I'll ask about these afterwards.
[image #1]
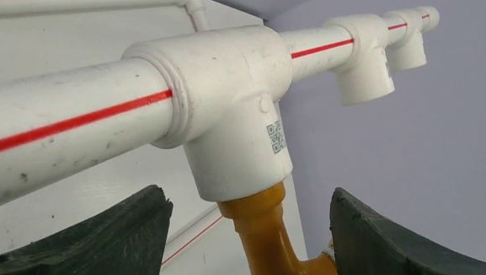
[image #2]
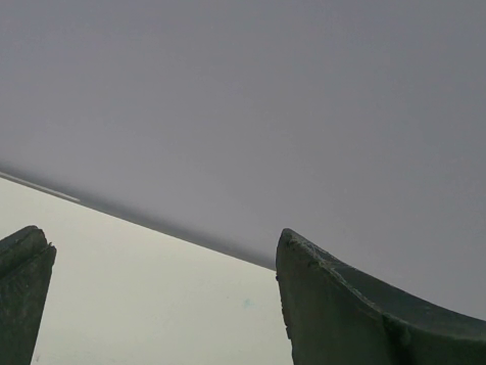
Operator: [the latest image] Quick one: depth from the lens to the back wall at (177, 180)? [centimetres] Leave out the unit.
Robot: 61.3
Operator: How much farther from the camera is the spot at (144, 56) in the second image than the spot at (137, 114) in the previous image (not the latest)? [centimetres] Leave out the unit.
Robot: 39.9
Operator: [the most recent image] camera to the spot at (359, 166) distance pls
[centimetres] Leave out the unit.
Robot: 58.4
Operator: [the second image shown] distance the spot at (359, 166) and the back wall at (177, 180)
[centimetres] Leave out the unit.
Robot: 23.8
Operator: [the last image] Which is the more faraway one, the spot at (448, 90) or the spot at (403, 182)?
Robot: spot at (403, 182)
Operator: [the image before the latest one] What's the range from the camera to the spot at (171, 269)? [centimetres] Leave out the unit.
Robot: 54.4
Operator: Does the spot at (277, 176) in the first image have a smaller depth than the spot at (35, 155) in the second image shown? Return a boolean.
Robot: true
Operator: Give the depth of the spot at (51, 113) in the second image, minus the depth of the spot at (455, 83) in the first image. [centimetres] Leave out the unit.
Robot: -11.3
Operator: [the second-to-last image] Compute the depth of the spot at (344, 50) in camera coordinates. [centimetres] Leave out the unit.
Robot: 20.9
